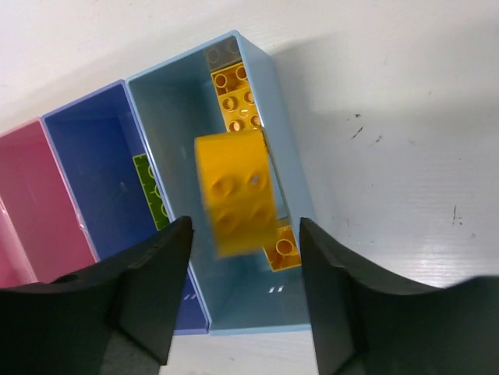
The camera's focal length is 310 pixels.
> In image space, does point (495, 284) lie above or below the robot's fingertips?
below
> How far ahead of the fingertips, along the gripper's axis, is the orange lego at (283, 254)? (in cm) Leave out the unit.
2.4
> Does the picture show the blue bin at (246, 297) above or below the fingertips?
below
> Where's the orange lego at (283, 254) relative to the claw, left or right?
right
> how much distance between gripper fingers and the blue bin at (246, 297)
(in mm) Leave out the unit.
96
